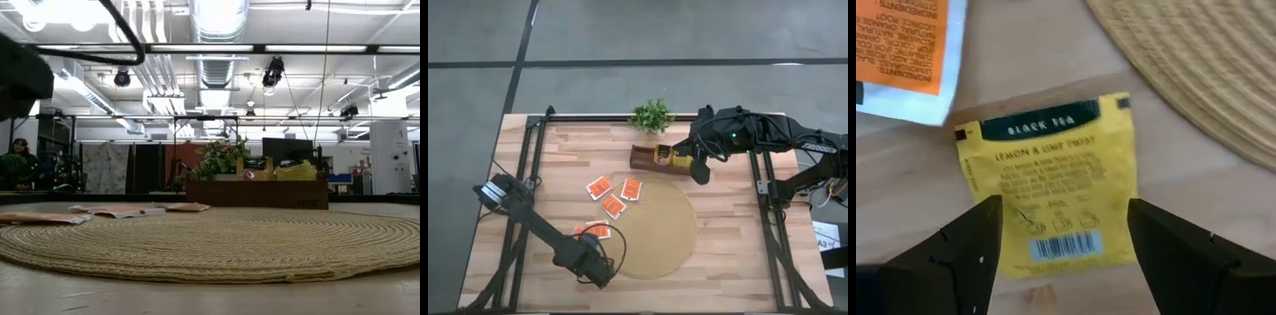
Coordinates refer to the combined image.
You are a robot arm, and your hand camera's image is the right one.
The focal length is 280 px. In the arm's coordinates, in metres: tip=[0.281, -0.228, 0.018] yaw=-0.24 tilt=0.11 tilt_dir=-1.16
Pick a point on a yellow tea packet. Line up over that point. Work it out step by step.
Yellow tea packet: at (1049, 183)
Where the gripper would land: (1067, 201)
Gap right in the image ≈ -0.007 m
Gap up in the image ≈ 0.008 m
Image right, in the arm's axes = (cos(yaw), sin(yaw)) = (cos(-0.24), sin(-0.24)) = (0.971, -0.238)
Image up, in the arm's axes = (-sin(yaw), cos(yaw)) = (0.238, 0.971)
Move = gap right × image right + gap up × image up = -0.007 × (0.971, -0.238) + 0.008 × (0.238, 0.971) = (-0.005, 0.009) m
Goal = tip + move = (0.281, -0.228) + (-0.005, 0.009) = (0.276, -0.219) m
Distance to move = √((-0.005)² + 0.009²) = 0.010 m
Lined up before the move (within 0.02 m)? 0.010 < 0.02, so yes
